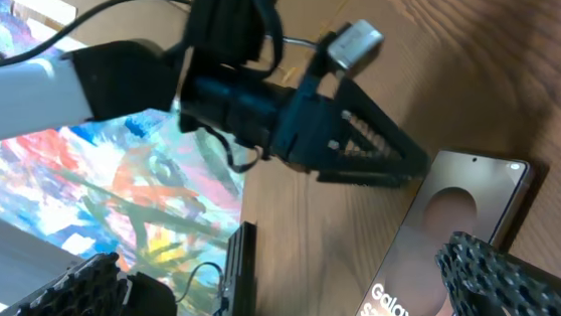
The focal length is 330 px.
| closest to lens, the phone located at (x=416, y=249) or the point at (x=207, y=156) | The phone located at (x=416, y=249) |
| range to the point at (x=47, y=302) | 6.8 cm |
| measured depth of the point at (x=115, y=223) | 114.3 cm |
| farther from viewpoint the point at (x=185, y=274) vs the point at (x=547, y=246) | The point at (x=185, y=274) |
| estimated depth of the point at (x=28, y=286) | 28.8 cm |
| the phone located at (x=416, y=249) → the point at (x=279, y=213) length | 27.0 cm |
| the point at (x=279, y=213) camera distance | 49.9 cm |
